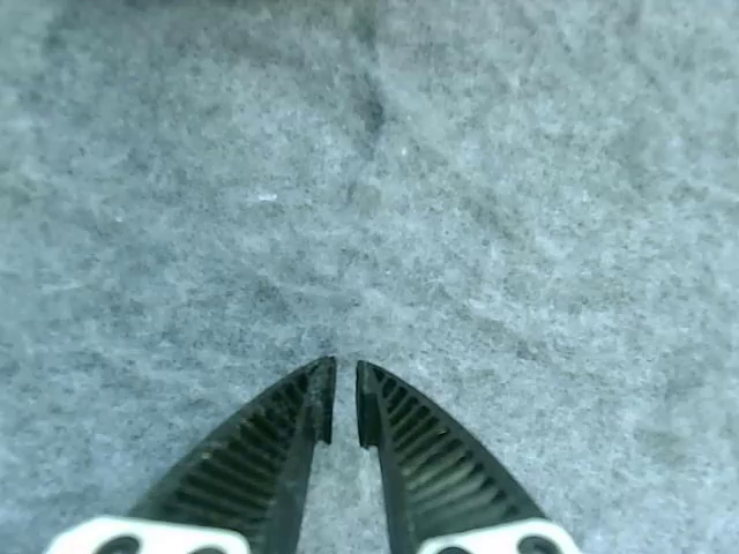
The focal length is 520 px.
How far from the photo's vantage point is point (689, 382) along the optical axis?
0.460 feet

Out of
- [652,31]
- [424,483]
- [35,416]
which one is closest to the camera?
[424,483]

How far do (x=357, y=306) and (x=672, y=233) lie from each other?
89 mm

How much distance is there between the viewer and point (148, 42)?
5.36 inches

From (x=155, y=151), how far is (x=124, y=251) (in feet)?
0.087

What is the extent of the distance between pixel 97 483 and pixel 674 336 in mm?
151

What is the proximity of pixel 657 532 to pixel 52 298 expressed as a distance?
0.537ft

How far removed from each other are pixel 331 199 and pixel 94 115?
0.208ft

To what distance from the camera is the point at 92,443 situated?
124mm

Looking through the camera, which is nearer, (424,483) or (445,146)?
(424,483)

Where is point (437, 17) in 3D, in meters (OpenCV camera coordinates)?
(0.015, -0.072, 0.144)

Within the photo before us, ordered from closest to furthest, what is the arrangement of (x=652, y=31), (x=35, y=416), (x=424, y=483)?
(x=424, y=483), (x=35, y=416), (x=652, y=31)

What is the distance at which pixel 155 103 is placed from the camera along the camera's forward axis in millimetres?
135

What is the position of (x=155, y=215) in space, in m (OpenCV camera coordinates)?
(-0.057, -0.016, 0.132)

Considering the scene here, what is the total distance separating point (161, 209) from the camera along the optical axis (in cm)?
13.2

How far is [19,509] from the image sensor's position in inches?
4.75

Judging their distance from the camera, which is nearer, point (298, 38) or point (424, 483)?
point (424, 483)

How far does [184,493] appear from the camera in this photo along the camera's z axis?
0.269ft

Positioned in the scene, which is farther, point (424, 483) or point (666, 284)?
point (666, 284)

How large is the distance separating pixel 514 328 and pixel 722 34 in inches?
4.25

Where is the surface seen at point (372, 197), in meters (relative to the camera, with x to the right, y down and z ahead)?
(-0.003, -0.021, 0.137)

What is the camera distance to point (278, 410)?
10.3 centimetres

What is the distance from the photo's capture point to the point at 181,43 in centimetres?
13.7
